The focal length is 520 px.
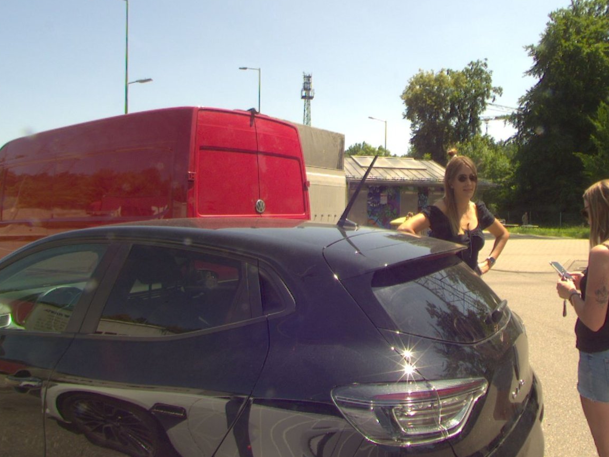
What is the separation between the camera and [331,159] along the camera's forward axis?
30.3ft

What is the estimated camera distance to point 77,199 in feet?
20.4

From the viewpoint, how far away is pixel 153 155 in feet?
17.5

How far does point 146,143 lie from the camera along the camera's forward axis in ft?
17.7

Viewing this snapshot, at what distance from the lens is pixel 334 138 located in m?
9.31

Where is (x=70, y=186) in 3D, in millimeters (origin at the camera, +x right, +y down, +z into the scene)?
(-2746, -481, 6322)

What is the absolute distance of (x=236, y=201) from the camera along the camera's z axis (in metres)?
5.35

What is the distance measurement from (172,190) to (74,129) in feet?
7.11

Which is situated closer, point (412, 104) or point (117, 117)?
point (117, 117)

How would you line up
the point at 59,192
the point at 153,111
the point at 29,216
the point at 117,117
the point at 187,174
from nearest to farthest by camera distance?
1. the point at 187,174
2. the point at 153,111
3. the point at 117,117
4. the point at 59,192
5. the point at 29,216

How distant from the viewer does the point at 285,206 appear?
19.3 feet

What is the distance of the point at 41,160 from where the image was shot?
22.9 ft

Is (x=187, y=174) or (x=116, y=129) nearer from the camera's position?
(x=187, y=174)

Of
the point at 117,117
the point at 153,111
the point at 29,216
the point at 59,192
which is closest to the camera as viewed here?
the point at 153,111

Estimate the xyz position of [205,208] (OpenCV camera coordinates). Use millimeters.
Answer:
(-952, -187, 5104)

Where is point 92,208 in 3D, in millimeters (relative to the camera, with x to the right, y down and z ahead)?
(-2373, -220, 6009)

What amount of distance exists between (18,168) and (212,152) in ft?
12.2

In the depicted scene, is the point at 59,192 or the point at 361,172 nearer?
the point at 59,192

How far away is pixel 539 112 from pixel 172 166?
49129 millimetres

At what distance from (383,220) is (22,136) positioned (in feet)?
77.1

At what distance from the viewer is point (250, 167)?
18.1 ft

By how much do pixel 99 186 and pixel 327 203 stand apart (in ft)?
13.6

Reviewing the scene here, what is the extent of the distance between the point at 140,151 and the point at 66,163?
1.52 meters
